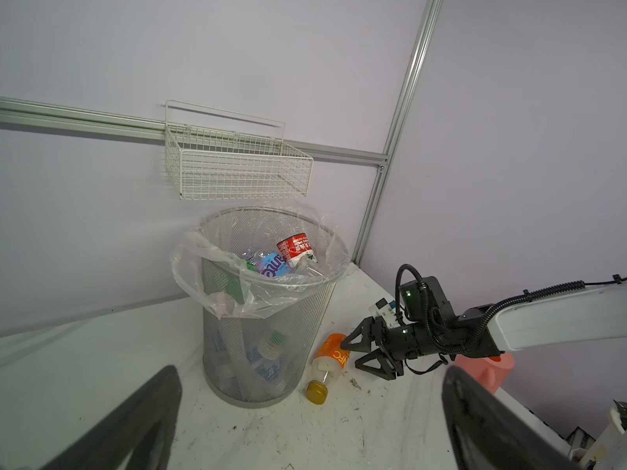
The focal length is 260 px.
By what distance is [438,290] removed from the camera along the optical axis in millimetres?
483

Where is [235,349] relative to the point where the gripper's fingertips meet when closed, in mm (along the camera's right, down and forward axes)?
(-121, 118, 322)

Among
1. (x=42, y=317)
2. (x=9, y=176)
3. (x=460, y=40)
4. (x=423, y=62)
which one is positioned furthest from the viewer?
(x=423, y=62)

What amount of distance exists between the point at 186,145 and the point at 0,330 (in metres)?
0.496

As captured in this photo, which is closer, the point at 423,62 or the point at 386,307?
the point at 386,307

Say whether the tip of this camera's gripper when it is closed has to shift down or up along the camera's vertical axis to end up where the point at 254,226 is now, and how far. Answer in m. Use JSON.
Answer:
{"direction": "up", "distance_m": 0.067}

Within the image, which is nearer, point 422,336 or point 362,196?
point 422,336

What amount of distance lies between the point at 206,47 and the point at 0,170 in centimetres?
39.5

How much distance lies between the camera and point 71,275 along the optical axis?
55.1cm

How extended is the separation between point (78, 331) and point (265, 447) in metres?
0.436

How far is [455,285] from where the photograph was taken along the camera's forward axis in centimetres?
80.3

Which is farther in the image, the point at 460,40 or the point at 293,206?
the point at 460,40

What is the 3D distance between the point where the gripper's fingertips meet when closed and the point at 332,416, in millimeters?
496

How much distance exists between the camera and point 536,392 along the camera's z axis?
0.668 metres

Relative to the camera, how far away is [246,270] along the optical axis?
1.147 ft

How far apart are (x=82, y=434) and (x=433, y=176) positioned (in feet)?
3.126

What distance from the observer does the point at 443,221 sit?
32.03 inches

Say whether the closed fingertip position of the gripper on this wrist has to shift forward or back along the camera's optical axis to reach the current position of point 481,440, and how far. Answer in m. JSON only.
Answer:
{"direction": "back", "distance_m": 0.018}

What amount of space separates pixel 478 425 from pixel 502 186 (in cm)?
76.8

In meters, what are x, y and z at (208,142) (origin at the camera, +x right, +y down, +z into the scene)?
(-0.229, -0.189, 0.573)

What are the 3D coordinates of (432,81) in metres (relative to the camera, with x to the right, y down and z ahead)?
(0.362, -0.439, 0.798)

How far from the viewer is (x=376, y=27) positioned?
692 millimetres

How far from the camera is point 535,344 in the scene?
1.127 feet

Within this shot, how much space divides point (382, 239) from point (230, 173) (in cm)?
61.1

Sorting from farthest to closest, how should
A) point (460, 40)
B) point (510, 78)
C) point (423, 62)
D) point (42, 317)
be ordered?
point (423, 62), point (460, 40), point (510, 78), point (42, 317)

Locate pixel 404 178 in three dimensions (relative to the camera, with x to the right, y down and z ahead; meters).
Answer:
(0.312, -0.182, 0.908)

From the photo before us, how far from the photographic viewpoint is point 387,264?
3.284 feet
